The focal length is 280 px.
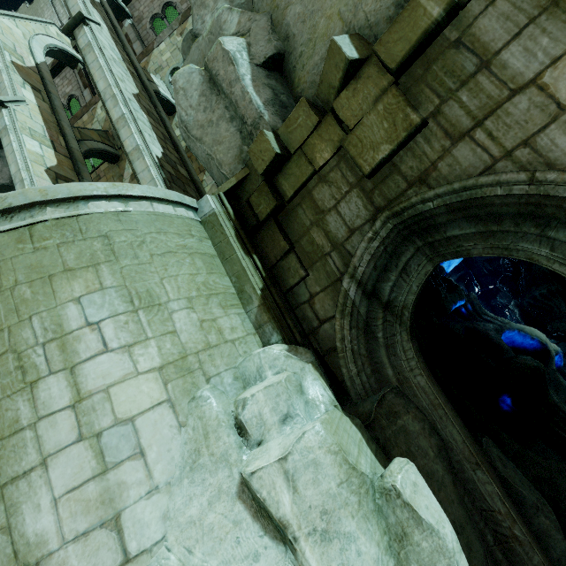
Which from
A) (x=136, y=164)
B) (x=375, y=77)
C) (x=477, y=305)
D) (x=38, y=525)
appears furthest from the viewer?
(x=477, y=305)

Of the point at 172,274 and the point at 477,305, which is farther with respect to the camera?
the point at 477,305

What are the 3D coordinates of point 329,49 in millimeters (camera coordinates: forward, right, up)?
(4035, 662, 3335)

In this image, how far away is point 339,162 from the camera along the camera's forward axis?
4.45 meters

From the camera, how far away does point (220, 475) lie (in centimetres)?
293

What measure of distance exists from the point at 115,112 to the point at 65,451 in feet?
29.9

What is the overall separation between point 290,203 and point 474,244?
2.92m

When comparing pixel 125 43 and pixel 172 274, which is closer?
pixel 172 274

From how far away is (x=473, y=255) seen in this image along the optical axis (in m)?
4.03

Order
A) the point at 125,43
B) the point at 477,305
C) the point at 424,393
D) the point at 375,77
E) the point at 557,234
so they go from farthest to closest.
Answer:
the point at 125,43 > the point at 477,305 > the point at 424,393 > the point at 375,77 > the point at 557,234

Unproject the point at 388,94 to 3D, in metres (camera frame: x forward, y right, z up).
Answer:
(3.74, 1.40, 2.50)

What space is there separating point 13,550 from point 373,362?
4.65 m

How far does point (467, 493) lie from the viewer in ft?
13.8

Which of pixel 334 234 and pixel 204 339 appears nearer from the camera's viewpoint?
pixel 204 339

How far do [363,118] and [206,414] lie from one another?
14.4ft

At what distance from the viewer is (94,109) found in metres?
17.0

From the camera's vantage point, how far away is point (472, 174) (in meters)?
3.41

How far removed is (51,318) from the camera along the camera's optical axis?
126 inches

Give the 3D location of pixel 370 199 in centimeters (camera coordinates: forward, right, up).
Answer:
(421, 131, 124)

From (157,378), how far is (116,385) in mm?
415

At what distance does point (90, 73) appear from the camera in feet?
29.9

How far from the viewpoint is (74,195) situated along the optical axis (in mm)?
3824

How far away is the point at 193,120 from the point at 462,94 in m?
4.94
